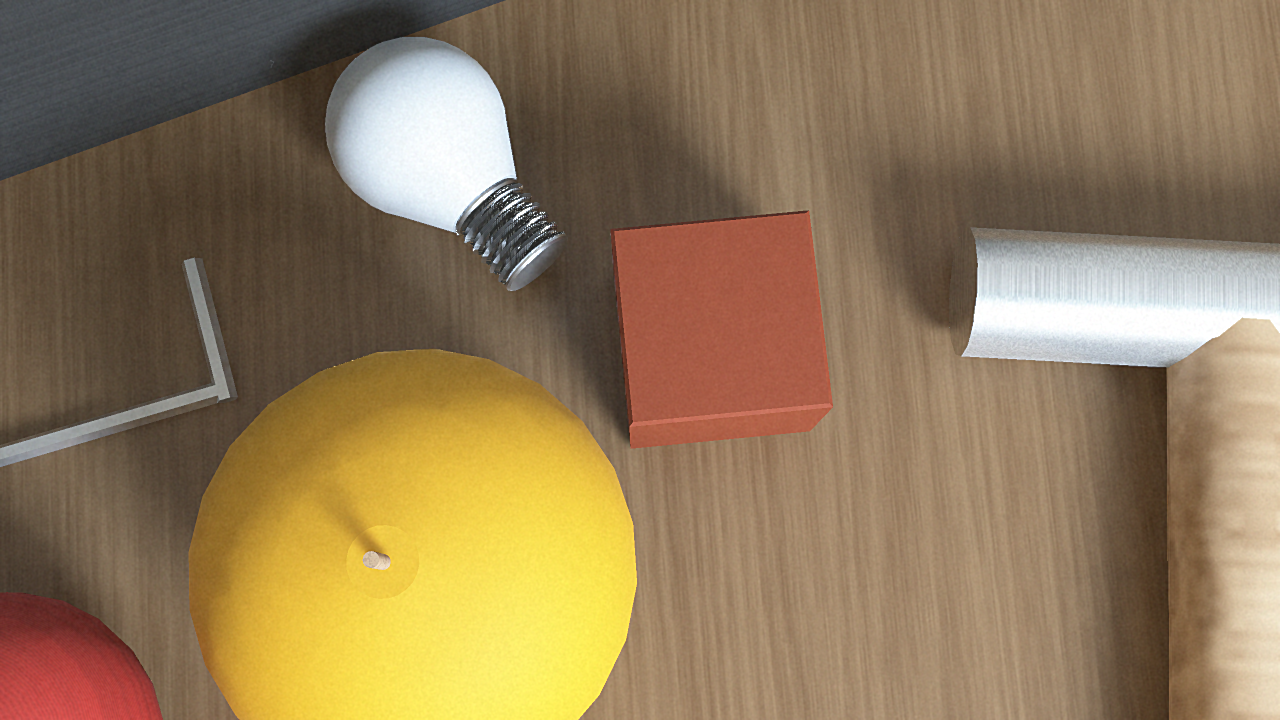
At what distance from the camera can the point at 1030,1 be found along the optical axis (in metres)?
0.32

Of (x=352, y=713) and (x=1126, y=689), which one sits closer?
(x=352, y=713)

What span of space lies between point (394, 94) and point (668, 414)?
0.269 ft

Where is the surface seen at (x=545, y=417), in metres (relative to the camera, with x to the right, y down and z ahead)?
(-0.016, 0.010, 0.249)

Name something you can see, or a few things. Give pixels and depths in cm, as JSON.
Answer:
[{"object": "cube", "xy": [720, 329], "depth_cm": 27.0}]

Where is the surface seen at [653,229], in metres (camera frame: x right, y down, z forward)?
(0.003, -0.025, 0.273)

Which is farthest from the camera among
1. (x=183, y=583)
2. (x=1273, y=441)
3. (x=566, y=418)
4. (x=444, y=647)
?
(x=183, y=583)

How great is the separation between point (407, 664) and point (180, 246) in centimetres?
12.9

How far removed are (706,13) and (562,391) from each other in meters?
0.09

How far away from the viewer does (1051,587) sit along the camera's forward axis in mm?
299

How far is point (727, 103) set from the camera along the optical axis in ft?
1.04

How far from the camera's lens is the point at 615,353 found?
0.31 metres

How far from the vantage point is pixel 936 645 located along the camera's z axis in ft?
0.98

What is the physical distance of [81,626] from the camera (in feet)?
0.87

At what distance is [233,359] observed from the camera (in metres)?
0.31

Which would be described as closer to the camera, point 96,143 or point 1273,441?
point 1273,441

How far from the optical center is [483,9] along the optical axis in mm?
321

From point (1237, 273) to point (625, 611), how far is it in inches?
5.47
